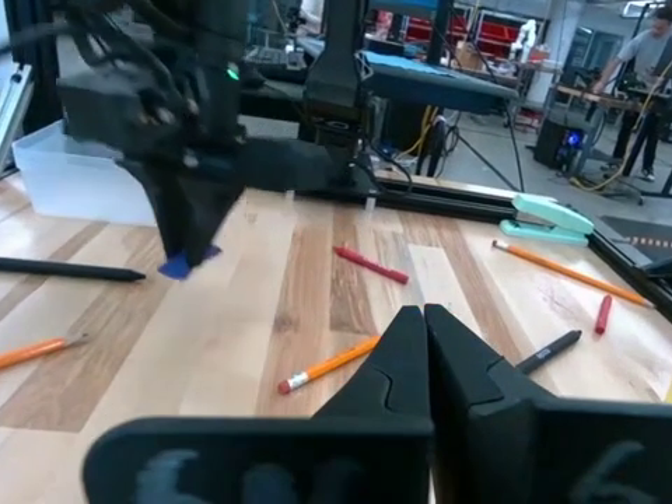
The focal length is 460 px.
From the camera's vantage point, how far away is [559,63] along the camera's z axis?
3.91 metres

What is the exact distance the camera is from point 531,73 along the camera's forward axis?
13.058ft

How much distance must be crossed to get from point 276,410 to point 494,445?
0.25 m

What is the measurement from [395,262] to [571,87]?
4188mm

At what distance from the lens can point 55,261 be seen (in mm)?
390

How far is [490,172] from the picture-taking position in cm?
362.7

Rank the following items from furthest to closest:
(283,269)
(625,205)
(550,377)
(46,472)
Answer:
(625,205), (283,269), (550,377), (46,472)

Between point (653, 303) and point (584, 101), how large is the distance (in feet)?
13.42

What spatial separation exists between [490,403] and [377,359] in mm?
21

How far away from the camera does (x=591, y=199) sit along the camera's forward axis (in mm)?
3839

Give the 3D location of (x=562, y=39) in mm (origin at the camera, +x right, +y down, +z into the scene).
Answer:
(1994, -1870, 3855)

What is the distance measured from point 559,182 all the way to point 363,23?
4180 millimetres

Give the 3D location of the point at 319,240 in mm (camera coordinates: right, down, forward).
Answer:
(-16, -13, 502)

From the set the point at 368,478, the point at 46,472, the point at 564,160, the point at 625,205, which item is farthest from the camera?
the point at 564,160

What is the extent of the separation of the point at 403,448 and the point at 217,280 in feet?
1.26

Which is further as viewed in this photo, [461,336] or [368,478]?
[461,336]

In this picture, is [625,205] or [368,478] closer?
[368,478]

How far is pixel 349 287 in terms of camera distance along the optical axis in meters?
0.42

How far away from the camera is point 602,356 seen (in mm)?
379

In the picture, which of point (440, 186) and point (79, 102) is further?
point (440, 186)

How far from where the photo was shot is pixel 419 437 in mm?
34

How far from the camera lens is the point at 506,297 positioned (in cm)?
44.8

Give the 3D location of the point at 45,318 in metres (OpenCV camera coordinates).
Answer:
(-0.201, 0.046, 0.326)
